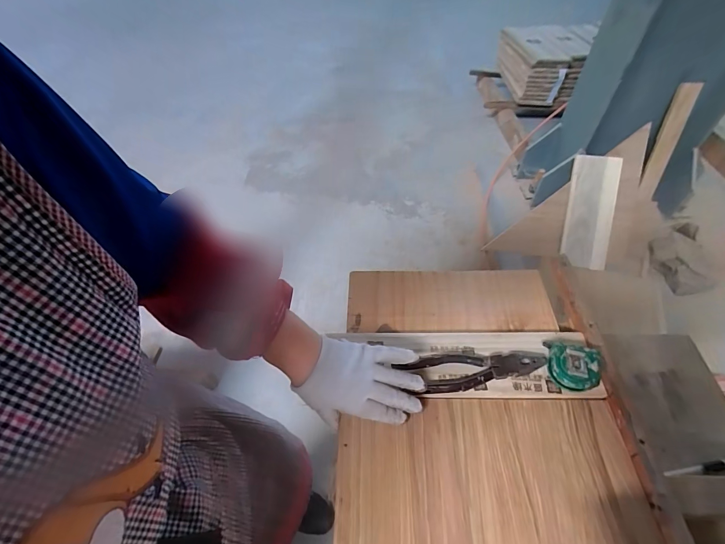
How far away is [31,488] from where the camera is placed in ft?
0.530

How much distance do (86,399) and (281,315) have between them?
0.707 feet

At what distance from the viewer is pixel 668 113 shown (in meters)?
1.071

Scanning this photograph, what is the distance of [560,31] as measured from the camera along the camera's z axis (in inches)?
60.32

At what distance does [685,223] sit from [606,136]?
0.448 meters

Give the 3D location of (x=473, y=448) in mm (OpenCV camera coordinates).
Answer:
(132, 209, 416)

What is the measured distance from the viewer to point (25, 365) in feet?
0.540

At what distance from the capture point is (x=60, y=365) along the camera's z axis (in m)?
0.178

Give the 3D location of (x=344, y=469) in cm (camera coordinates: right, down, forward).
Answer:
(-2.1, 23.2, 41.1)

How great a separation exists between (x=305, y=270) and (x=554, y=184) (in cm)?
107.7

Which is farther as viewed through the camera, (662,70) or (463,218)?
(463,218)

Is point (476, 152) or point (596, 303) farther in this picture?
point (476, 152)

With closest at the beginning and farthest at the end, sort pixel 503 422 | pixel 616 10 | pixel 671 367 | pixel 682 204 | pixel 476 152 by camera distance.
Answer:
pixel 503 422 → pixel 671 367 → pixel 616 10 → pixel 682 204 → pixel 476 152

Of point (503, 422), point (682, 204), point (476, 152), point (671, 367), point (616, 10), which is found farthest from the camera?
point (476, 152)

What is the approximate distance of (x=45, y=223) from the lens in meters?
0.178

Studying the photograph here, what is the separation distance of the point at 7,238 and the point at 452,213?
148.9 centimetres

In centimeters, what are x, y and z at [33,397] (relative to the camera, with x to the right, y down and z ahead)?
(-15.6, 5.9, 16.6)

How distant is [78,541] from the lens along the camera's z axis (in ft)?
0.577

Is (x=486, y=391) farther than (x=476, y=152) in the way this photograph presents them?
No

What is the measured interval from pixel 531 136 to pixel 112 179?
1.446m

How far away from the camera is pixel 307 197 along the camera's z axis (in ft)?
5.391

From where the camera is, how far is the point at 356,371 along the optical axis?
412 millimetres

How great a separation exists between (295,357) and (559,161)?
120.0 centimetres
